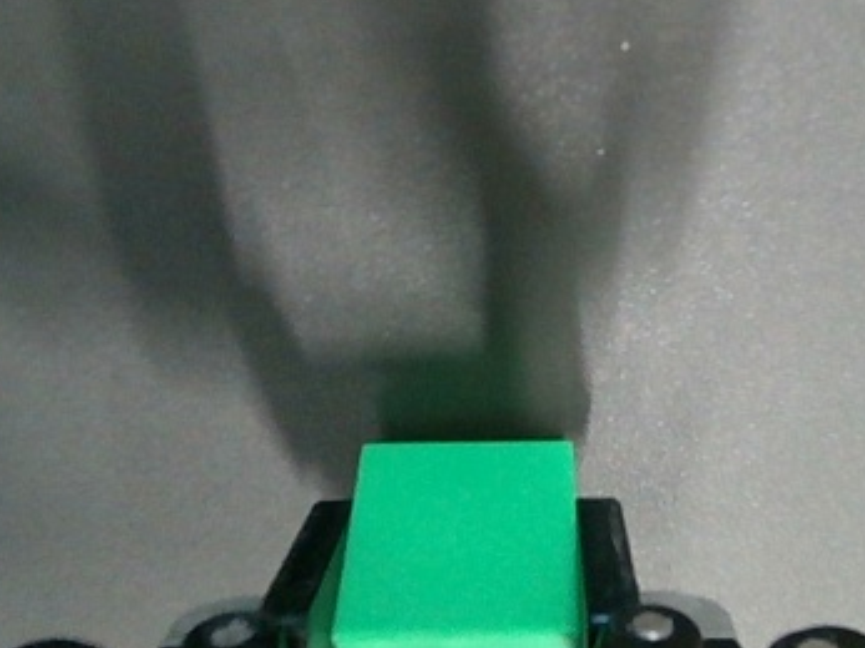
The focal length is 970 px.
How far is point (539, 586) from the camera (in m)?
0.131
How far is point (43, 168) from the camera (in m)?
0.132
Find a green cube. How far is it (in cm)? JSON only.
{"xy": [457, 631], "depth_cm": 12.5}
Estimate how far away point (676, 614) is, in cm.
12.2
